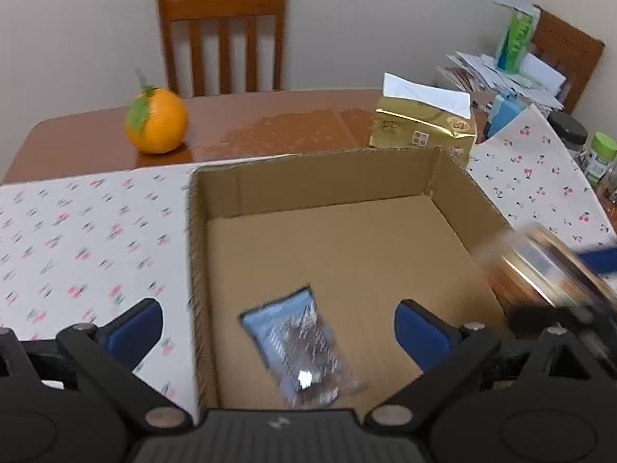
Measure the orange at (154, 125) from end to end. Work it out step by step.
Physical size ~ 8.1 cm
Endpoints: (143, 152), (169, 90)
Size in the image = sqrt((169 - 143)**2 + (152 - 90)**2) = 67 px
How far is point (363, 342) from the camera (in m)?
0.27
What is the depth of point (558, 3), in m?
1.00
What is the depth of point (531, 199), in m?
0.42
